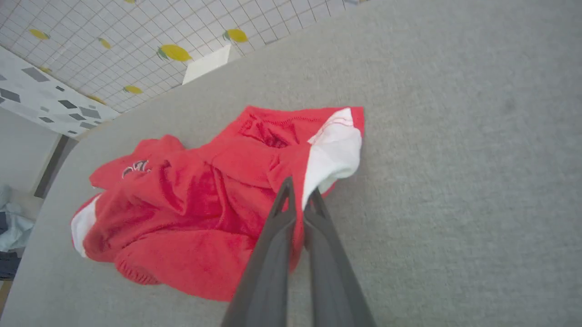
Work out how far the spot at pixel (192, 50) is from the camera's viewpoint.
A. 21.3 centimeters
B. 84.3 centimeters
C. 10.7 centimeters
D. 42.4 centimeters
B.
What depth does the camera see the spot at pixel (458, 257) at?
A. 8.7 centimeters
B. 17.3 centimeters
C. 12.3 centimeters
C.
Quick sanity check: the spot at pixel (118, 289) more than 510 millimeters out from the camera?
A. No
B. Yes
A.
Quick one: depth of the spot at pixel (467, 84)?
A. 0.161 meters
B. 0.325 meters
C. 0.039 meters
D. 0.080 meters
A.
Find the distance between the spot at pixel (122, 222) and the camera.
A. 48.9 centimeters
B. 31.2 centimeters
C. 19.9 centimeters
C.
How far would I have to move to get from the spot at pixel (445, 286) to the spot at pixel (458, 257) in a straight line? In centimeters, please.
1.8 centimeters
